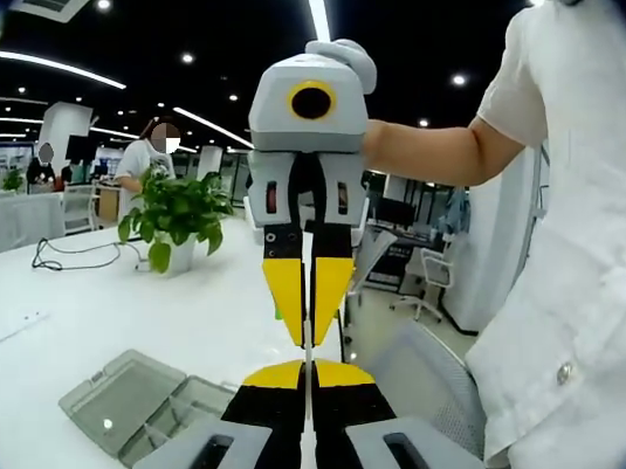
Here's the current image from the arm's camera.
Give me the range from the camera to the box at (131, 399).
18.4cm
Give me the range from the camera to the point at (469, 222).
235.2cm
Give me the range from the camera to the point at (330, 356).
42.3cm
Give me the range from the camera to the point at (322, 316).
11.7cm
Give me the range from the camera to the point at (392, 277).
309.9cm
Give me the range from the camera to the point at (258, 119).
14.0cm
